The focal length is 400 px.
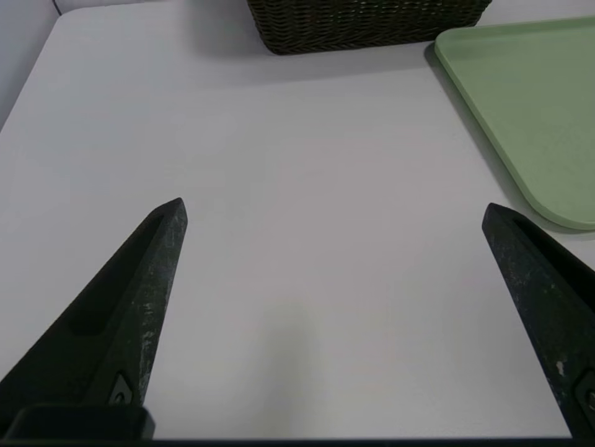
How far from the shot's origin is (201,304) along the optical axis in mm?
252

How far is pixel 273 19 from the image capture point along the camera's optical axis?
383 mm

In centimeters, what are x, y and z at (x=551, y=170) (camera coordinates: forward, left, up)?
(30.7, -19.8, 4.1)

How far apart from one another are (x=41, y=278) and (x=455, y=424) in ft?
0.89

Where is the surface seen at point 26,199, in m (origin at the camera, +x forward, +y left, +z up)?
(0.314, 0.213, 0.019)

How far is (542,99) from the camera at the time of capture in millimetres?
361

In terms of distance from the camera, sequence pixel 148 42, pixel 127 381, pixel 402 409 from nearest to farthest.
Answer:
pixel 127 381 → pixel 402 409 → pixel 148 42

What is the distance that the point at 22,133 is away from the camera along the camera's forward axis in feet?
1.20

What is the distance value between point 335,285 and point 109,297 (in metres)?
0.19

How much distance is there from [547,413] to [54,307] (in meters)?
0.29

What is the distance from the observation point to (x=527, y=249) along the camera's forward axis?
3.82 inches

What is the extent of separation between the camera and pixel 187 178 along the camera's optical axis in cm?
32.1

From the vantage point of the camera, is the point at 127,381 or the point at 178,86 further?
the point at 178,86

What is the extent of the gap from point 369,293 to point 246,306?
78 mm

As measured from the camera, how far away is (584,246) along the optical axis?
0.27m

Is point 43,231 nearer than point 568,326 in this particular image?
No

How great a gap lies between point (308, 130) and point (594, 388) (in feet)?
0.99

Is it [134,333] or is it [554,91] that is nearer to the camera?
[134,333]

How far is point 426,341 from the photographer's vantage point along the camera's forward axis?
23.1cm

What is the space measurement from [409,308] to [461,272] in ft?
0.15

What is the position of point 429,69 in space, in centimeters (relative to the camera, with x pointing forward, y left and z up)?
(40.1, -13.4, 15.6)

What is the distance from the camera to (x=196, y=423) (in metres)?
0.21

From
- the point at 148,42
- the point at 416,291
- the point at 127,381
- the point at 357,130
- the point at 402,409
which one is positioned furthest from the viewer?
the point at 148,42
